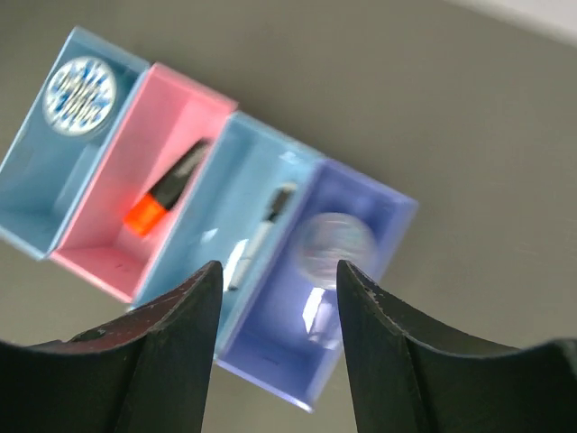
The range from the camera to the point at column 1, row 256 is 35 cm.
The point at column 247, row 160 appears at a camera distance of 33 cm.
The point at column 130, row 194 appears at a camera distance of 32 cm.
